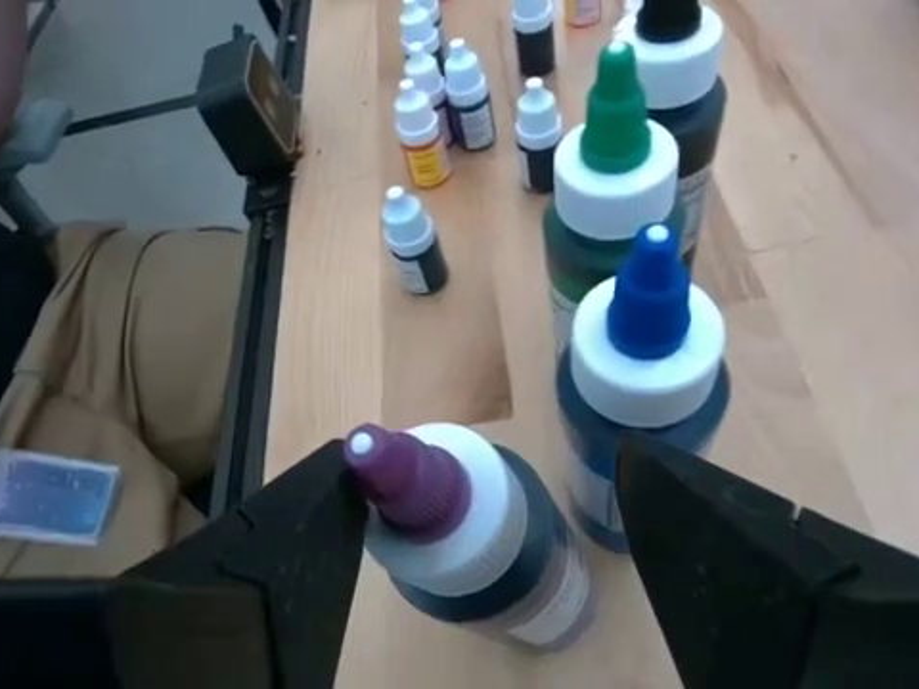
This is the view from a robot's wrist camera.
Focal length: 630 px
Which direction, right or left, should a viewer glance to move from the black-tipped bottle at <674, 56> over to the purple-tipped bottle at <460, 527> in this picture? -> left
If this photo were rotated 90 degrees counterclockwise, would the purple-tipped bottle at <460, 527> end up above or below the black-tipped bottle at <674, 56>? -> below
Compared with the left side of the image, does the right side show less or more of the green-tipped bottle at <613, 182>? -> more
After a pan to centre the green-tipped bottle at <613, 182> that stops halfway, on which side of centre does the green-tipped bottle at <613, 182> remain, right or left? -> right
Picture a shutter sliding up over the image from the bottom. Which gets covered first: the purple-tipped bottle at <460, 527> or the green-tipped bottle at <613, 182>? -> the purple-tipped bottle
